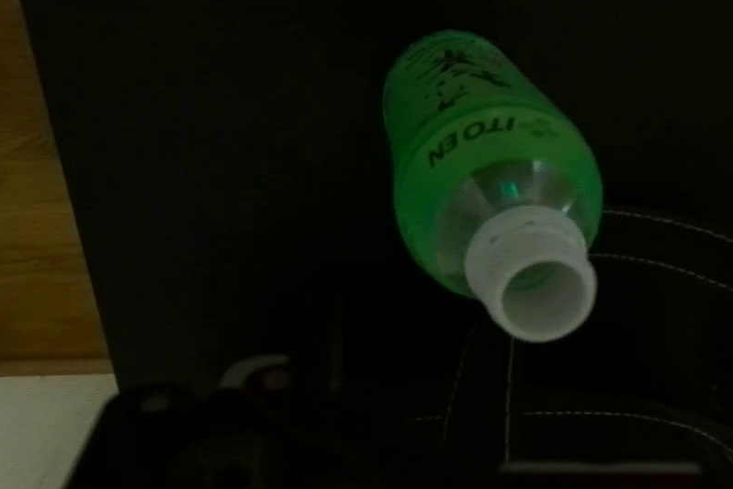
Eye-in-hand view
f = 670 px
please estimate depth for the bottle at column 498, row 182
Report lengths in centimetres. 18.7cm
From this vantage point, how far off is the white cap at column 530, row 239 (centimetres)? 16.7cm
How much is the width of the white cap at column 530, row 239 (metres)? 0.031m
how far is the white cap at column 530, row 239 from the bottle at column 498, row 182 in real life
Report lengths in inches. 1.0in
